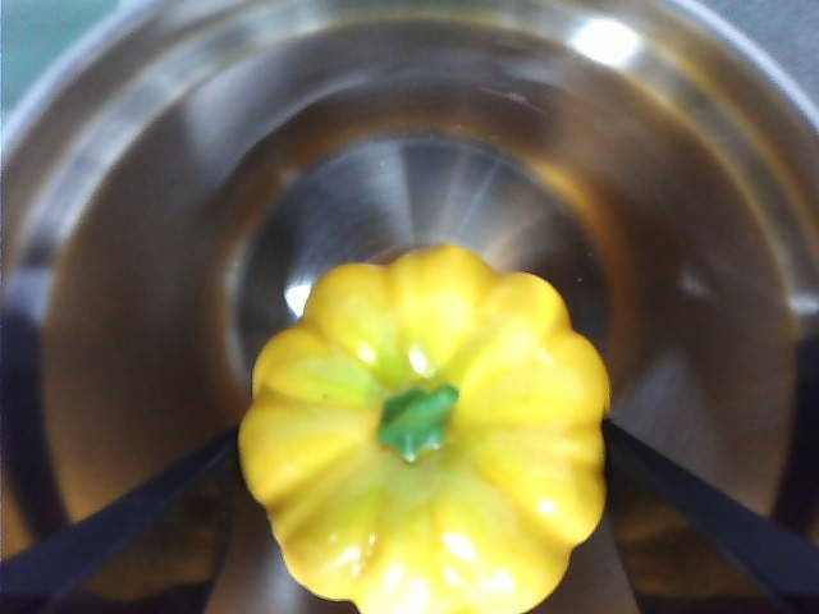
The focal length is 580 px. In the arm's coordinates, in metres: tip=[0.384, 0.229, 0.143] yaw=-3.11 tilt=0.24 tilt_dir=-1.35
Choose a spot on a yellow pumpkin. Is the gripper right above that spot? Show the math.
Yellow pumpkin: pixel (422, 436)
Going straight down, the gripper lands at: (424, 443)
Error right in the image ~ 0.000 m
Error up in the image ~ 0.011 m
Image right, in the arm's axes = (cos(yaw), sin(yaw)) = (cos(-3.11), sin(-3.11)) = (-1.000, -0.032)
Image up, in the arm's axes = (-sin(yaw), cos(yaw)) = (0.032, -1.000)
Move = error right * image right + error up * image up = 0.000 * (-1.000, -0.032) + 0.011 * (0.032, -1.000) = (0.000, -0.011) m
Goal = tip + move = (0.384, 0.229) + (0.000, -0.011) = (0.384, 0.218) m
Distance to move = sqrt(0.000**2 + (-0.011)**2) = 0.011 m
Lined up (within 0.02 m)? 0.011 < 0.02, so yes
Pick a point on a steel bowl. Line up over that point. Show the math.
Steel bowl: pixel (155, 255)
Going straight down, the gripper lands at: (424, 443)
Error right in the image ~ -0.068 m
Error up in the image ~ 0.038 m
Image right, in the arm's axes = (cos(yaw), sin(yaw)) = (cos(-3.11), sin(-3.11)) = (-1.000, -0.032)
Image up, in the arm's axes = (-sin(yaw), cos(yaw)) = (0.032, -1.000)
Move = error right * image right + error up * image up = -0.068 * (-1.000, -0.032) + 0.038 * (0.032, -1.000) = (0.069, -0.036) m
Goal = tip + move = (0.384, 0.229) + (0.069, -0.036) = (0.453, 0.193) m
Distance to move = sqrt(0.069**2 + (-0.036)**2) = 0.078 m
Lined up before moving (within 0.02 m)? 0.078 >= 0.02, so no
